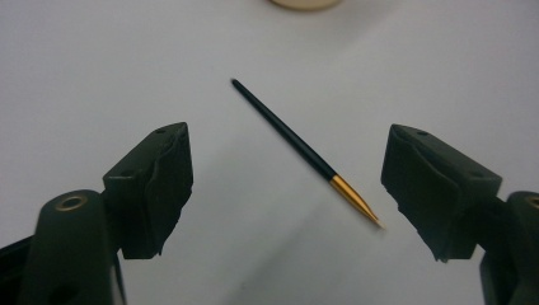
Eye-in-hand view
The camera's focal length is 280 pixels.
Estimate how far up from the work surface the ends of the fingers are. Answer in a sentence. I'd estimate 66 millimeters.
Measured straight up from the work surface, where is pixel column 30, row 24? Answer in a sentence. It's 0 millimeters up.
